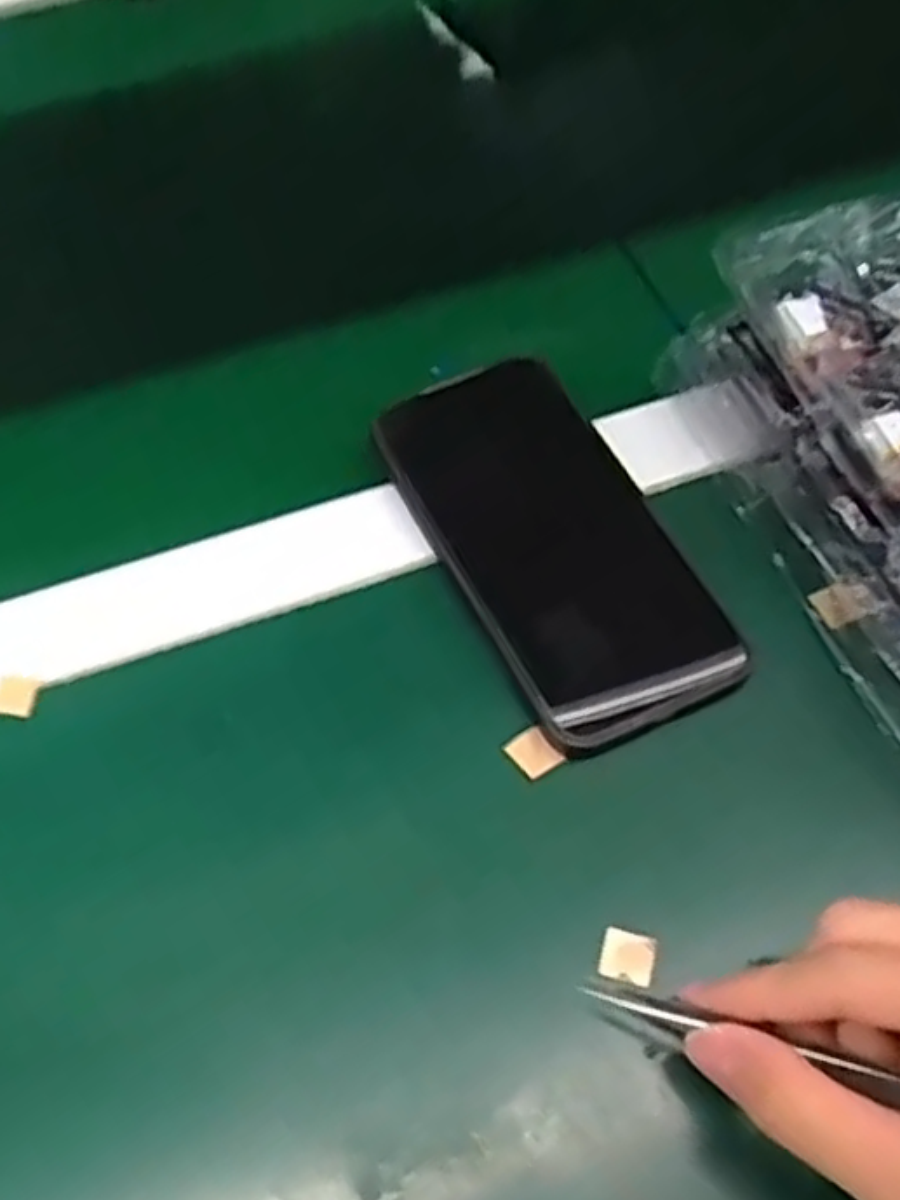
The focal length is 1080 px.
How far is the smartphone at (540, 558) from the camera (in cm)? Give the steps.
Edge pixels: (457, 377), (666, 722)
True size across the line of sight ≈ 14.6 cm
Apparent size = √((666 − 457)² + (722 − 377)²) = 403 px
Distance from the camera = focal length × true size / apparent size = 1080 × 14.6 / 403 = 39.1 cm
